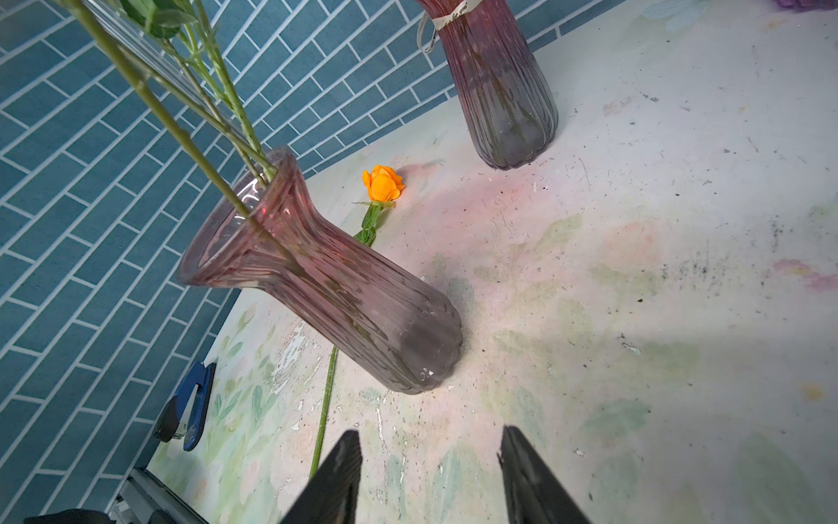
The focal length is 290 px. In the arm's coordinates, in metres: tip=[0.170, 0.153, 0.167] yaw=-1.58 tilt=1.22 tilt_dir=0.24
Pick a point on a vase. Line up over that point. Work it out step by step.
Vase: pixel (382, 315)
Spot straight below the gripper: (559, 487)
Gap right in the picture ~ -0.079 m
Gap up in the picture ~ 0.100 m
Picture right, in the arm's axes = (cos(yaw), sin(yaw)) = (cos(-1.58), sin(-1.58)) = (-0.009, -1.000)
Picture up, in the arm's axes = (-sin(yaw), cos(yaw)) = (1.000, -0.009)
Move = gap right * picture right + gap up * picture up = -0.079 * (-0.009, -1.000) + 0.100 * (1.000, -0.009) = (0.101, 0.078) m
Goal = tip + move = (0.170, 0.153) + (0.101, 0.078) = (0.271, 0.231) m
Length of the move = sqrt(0.101**2 + 0.078**2) = 0.128 m
Lined up to begin with (within 0.02 m)? 0.128 >= 0.02, so no
